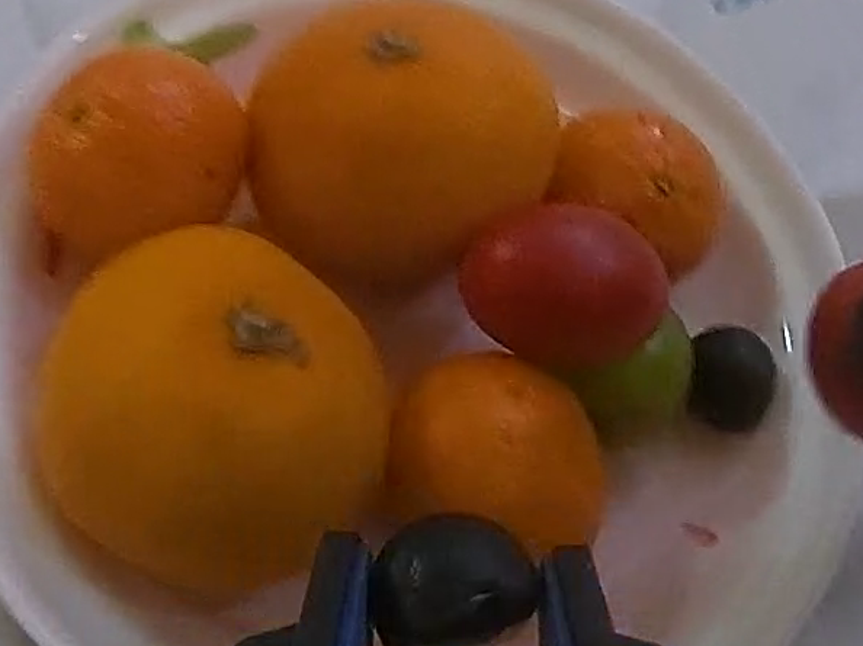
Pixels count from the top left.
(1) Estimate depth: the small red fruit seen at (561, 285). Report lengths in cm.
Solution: About 15.8cm.
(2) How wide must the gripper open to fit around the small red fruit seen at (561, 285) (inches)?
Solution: Approximately 1.4in.
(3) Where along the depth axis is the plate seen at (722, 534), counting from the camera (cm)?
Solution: I'd say 18.2cm.
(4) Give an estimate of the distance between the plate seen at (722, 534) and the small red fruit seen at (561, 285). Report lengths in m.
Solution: Roughly 0.069m.
